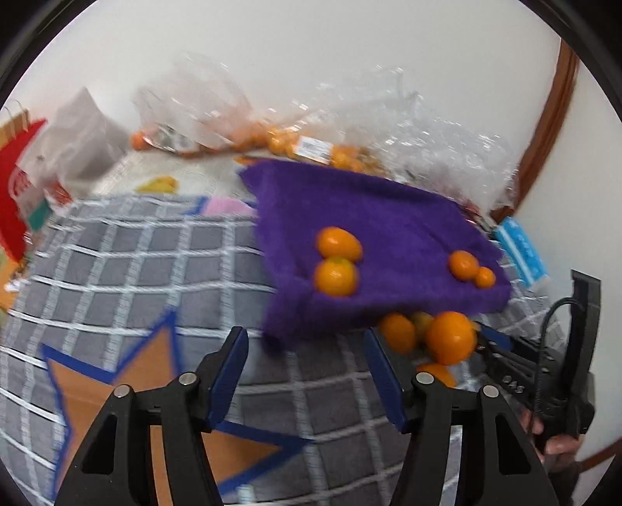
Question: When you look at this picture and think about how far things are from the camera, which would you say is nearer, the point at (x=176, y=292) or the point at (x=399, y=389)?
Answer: point at (x=399, y=389)

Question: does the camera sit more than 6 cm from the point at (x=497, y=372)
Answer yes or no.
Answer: yes

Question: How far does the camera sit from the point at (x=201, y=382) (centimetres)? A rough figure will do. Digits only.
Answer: 7

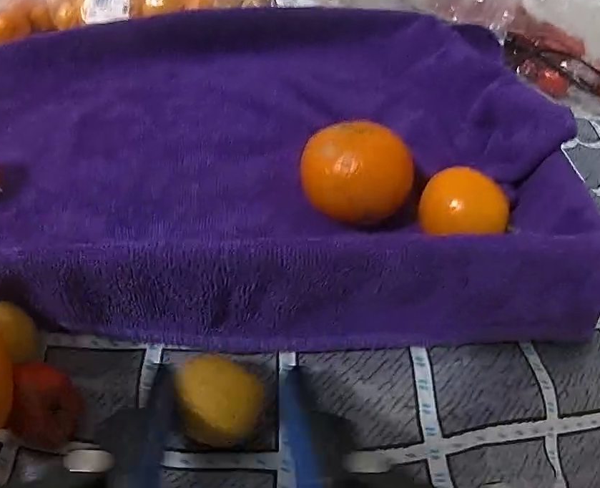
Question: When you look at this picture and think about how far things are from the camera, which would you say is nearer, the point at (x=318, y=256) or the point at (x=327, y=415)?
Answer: point at (x=327, y=415)

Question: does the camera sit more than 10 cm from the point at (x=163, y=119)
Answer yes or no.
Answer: yes

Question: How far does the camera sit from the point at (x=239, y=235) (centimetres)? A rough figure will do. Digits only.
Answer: 16

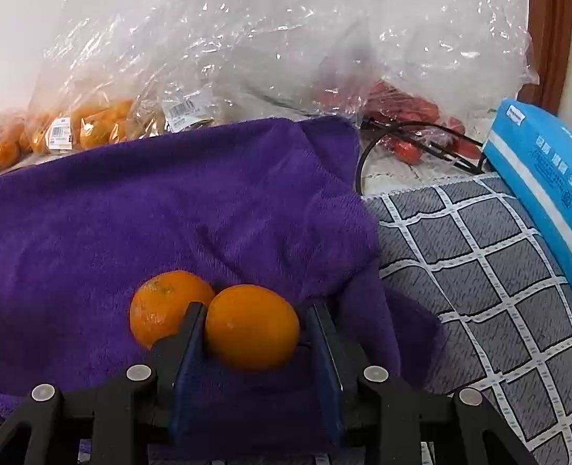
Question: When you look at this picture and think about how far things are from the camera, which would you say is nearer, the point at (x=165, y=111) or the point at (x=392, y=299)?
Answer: point at (x=392, y=299)

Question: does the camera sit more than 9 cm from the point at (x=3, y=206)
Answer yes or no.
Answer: yes

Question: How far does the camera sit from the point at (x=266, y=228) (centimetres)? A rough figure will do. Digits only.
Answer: 19

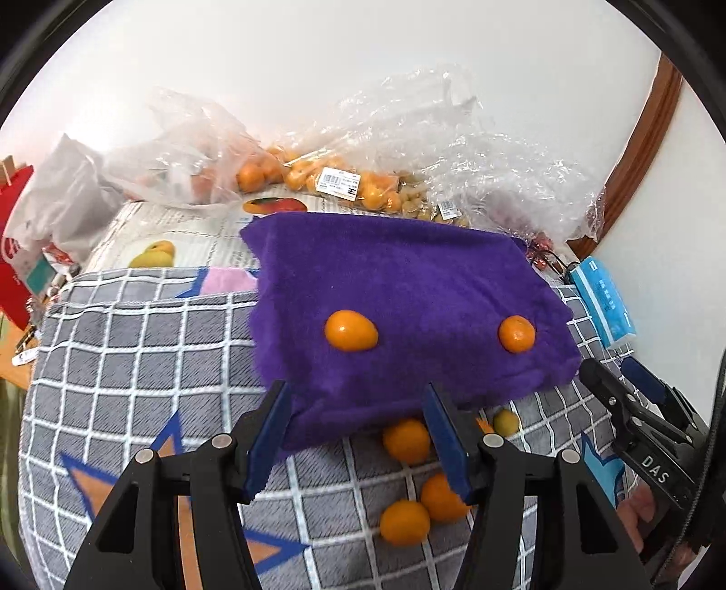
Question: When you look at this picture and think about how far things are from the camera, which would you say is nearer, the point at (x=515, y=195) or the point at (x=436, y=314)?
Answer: point at (x=436, y=314)

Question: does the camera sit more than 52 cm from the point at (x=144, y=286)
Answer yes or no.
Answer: no

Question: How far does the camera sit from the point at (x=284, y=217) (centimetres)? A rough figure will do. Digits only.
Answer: 25

